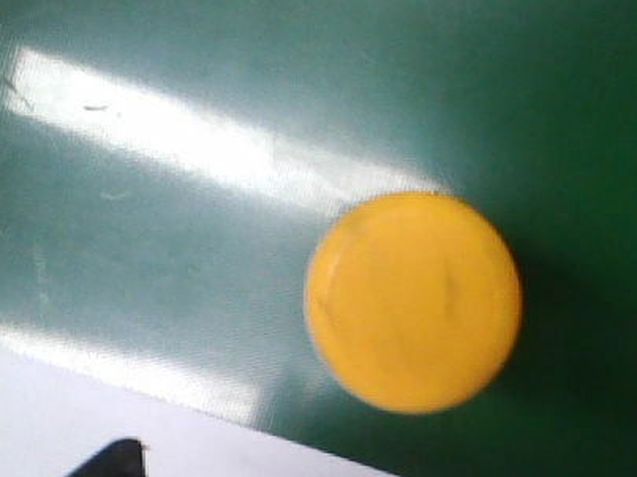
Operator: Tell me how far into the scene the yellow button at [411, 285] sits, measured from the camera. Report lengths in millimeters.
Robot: Close to 145 mm.
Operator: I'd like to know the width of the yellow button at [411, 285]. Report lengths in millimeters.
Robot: That'd be about 41 mm.
